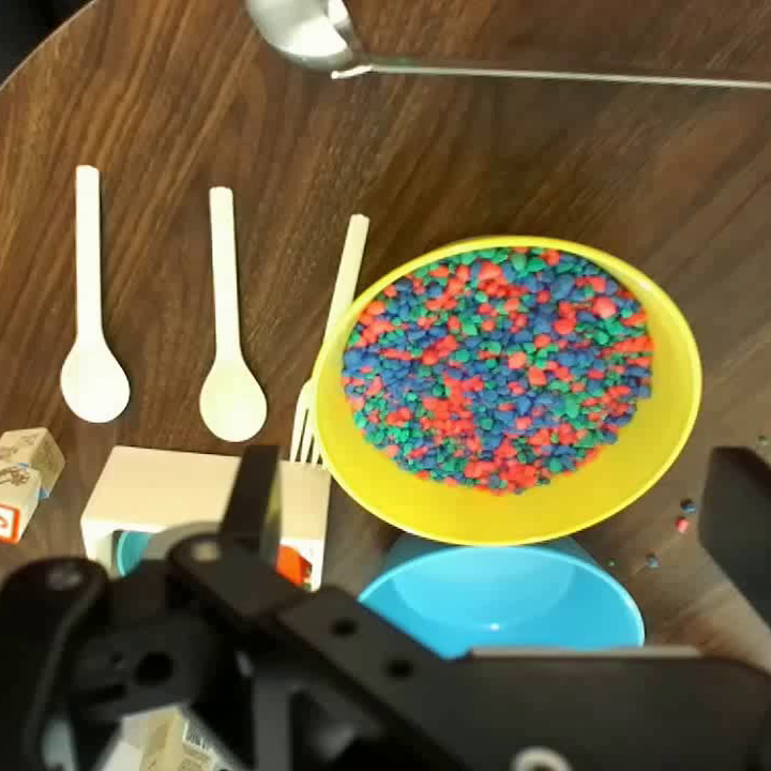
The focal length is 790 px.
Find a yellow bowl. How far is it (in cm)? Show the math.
Position in the image: (648, 448)
Endpoints: (315, 390), (701, 390)
Apparent span = 701 - 315 = 386 px
True span: about 17.2 cm
Depth = focal length * true span / apparent span = 790 * 17.2 / 386 = 35.2 cm
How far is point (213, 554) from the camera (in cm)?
11.4
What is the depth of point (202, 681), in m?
0.116
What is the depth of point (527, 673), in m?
0.091
